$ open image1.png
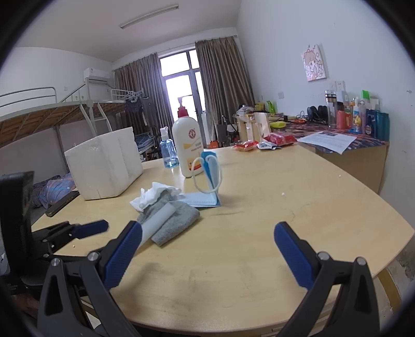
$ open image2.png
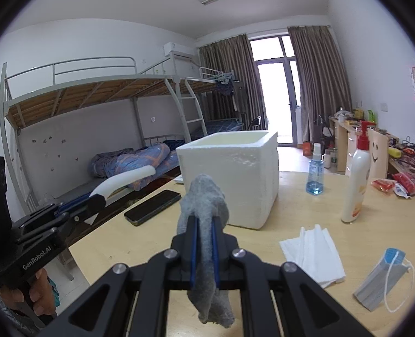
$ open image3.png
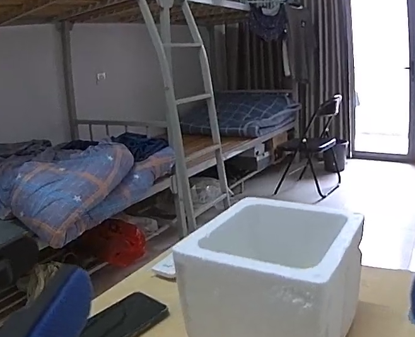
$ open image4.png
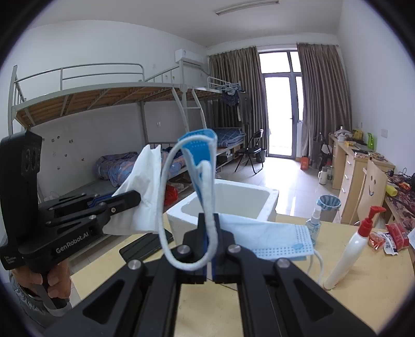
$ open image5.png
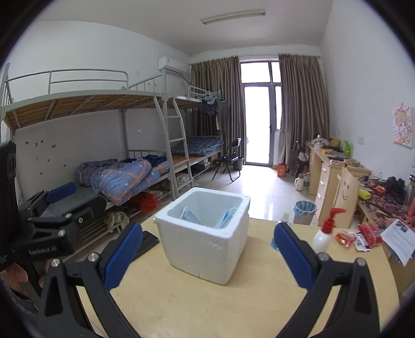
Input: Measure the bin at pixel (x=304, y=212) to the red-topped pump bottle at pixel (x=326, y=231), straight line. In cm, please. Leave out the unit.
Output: 133
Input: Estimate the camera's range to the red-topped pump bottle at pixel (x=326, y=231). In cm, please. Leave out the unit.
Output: 24
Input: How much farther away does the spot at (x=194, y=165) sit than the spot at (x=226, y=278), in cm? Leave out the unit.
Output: 297
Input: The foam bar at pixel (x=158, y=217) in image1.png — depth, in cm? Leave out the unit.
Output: 21
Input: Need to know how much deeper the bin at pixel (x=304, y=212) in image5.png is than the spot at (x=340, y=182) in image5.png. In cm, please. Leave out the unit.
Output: 40
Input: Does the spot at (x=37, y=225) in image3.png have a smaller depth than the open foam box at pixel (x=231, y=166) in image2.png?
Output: No
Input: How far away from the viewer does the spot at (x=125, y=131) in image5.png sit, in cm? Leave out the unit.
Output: 232
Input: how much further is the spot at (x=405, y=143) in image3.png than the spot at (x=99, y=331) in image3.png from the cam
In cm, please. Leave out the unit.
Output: 301
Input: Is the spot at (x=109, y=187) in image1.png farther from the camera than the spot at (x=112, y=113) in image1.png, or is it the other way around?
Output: spot at (x=112, y=113) in image1.png
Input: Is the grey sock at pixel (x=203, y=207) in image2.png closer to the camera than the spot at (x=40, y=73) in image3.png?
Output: Yes
